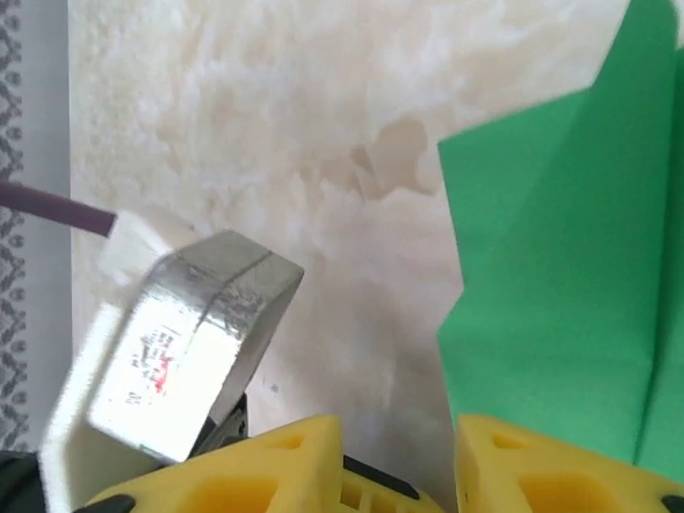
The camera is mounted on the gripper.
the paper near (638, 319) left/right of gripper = Right.
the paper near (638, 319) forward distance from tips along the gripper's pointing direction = 32 mm.
